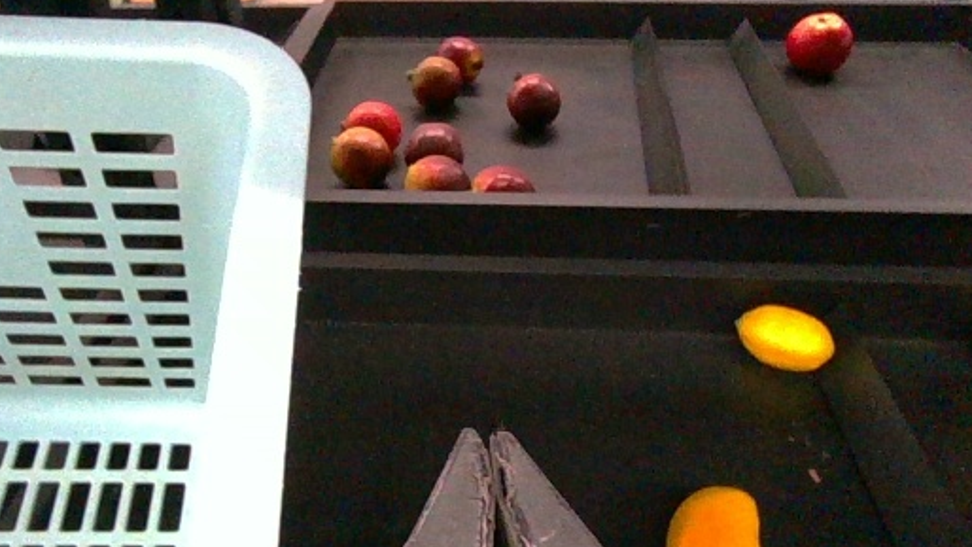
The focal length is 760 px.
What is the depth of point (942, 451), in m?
0.62
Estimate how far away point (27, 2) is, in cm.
70.8
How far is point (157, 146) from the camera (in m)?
0.25
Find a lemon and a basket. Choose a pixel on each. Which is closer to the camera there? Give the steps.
Lemon: at (787, 337), depth ≈ 69.2 cm
Basket: at (59, 199), depth ≈ 25.9 cm
Depths: 25.9 < 69.2
Closer to the camera: basket
